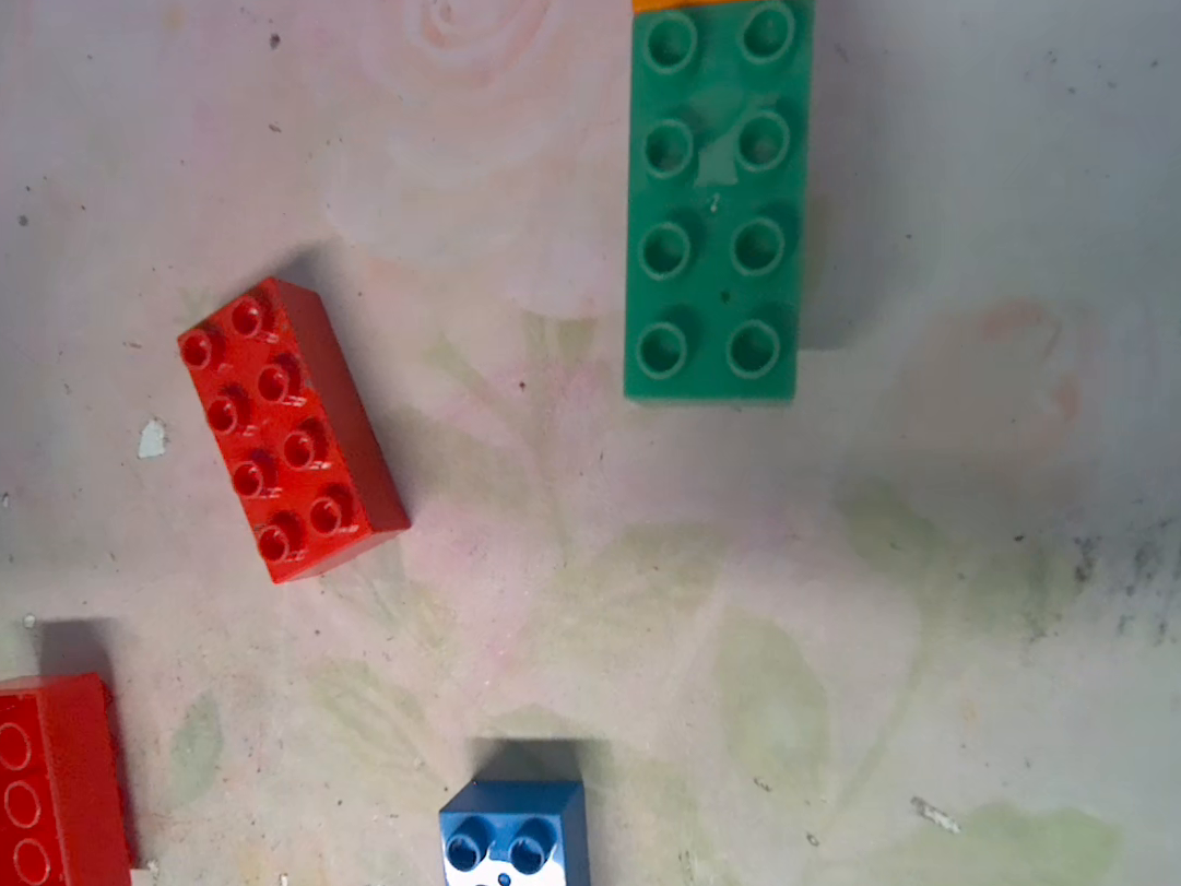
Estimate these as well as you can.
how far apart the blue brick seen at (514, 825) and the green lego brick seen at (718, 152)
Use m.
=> 0.142 m
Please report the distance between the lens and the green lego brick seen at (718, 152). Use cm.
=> 13.1 cm
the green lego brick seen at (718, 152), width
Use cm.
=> 3.1 cm
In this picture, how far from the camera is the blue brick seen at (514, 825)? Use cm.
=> 17.7 cm
